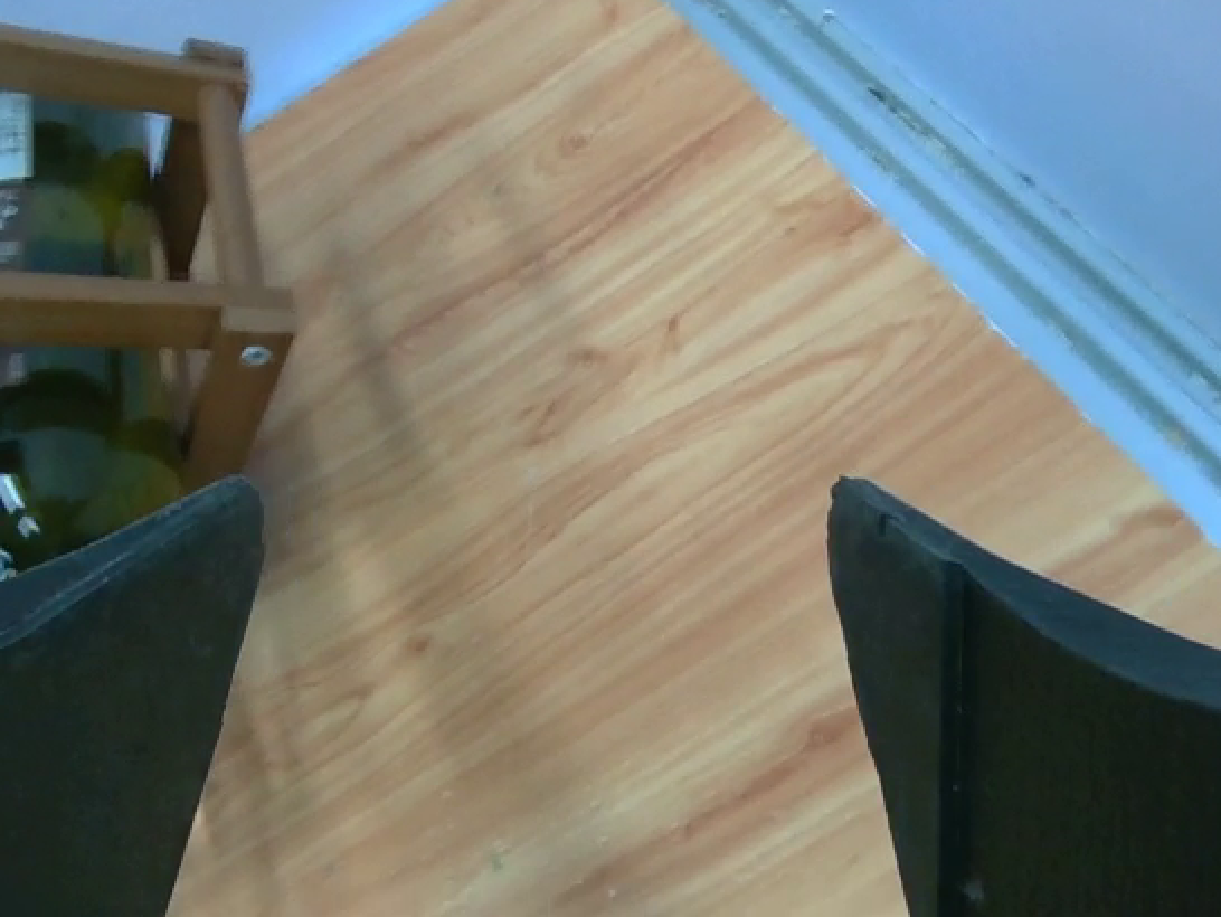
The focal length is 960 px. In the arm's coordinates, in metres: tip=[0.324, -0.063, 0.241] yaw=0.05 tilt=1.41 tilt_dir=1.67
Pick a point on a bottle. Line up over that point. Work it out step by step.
Bottle: pixel (41, 448)
Spot straight below the gripper: (758, 743)
Gap right in the image ≈ -0.158 m
Gap up in the image ≈ 0.053 m
Image right, in the arm's axes = (cos(yaw), sin(yaw)) = (cos(0.05), sin(0.05)) = (0.999, 0.050)
Image up, in the arm's axes = (-sin(yaw), cos(yaw)) = (-0.050, 0.999)
Move = gap right × image right + gap up × image up = -0.158 × (0.999, 0.050) + 0.053 × (-0.050, 0.999) = (-0.160, 0.045) m
Goal = tip + move = (0.324, -0.063) + (-0.160, 0.045) = (0.164, -0.018) m
Distance to move = √((-0.160)² + 0.045²) = 0.166 m
Lined up already (within 0.02 m)? 0.166 ≥ 0.02, so no
